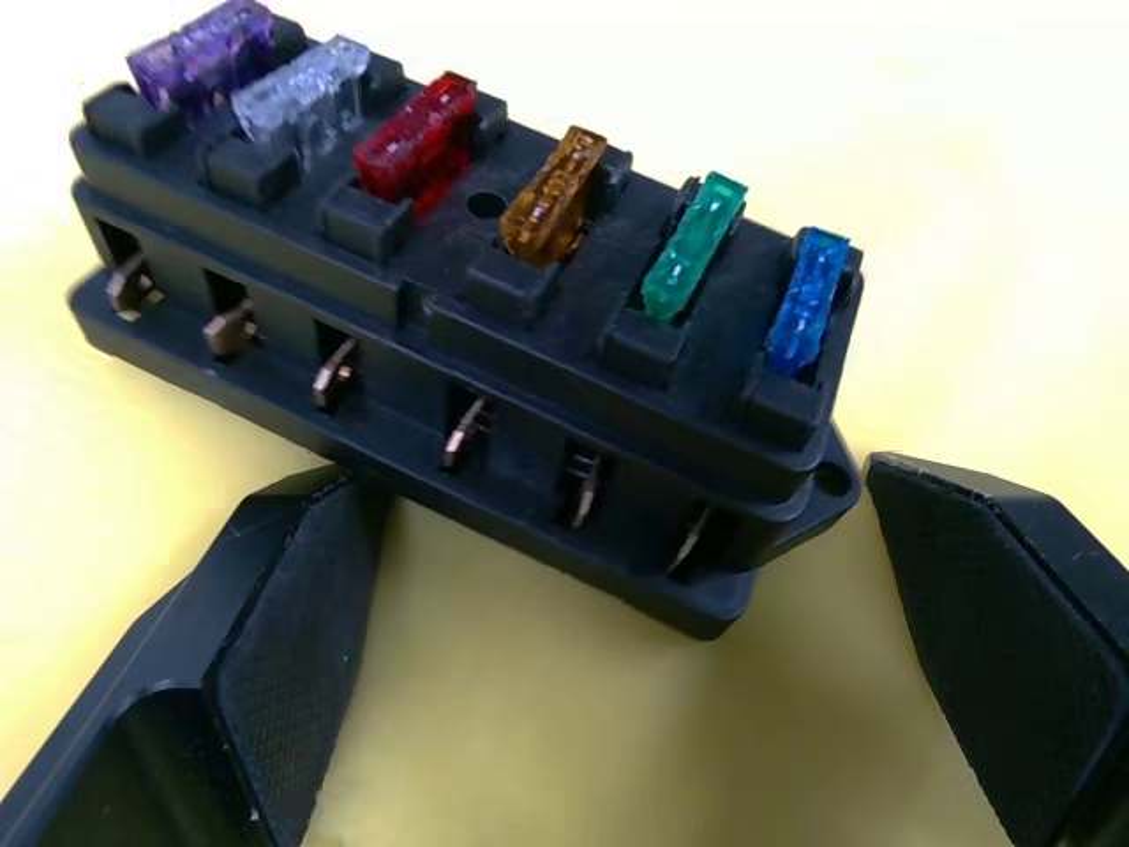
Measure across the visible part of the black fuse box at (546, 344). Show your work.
True span ≈ 10.0 cm
Edges: (72, 142), (856, 477)
Span in the image = √((856 − 72)² + (477 − 142)²) = 853 px
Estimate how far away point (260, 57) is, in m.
0.087
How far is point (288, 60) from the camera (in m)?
0.089
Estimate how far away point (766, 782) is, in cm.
8.3
